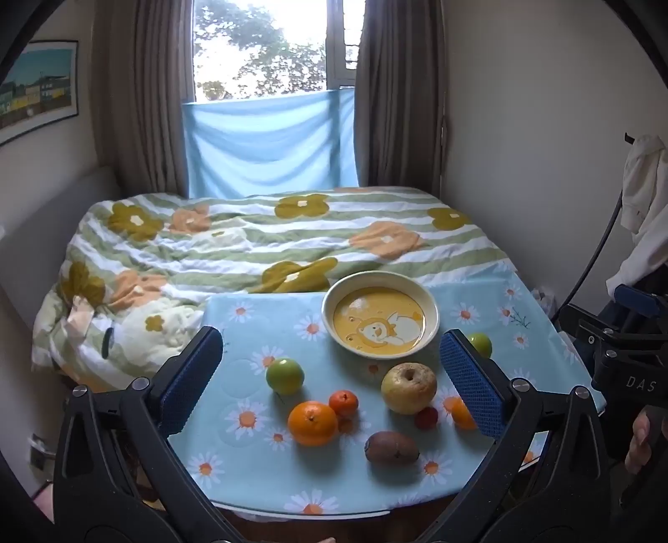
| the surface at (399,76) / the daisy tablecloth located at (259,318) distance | 146.9 cm. |
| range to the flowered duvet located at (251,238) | 100.7 cm. |
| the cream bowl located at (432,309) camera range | 41.2 cm. |
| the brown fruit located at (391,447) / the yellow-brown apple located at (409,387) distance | 7.7 cm. |
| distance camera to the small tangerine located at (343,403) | 28.4 cm. |
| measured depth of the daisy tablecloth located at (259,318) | 44.2 cm. |
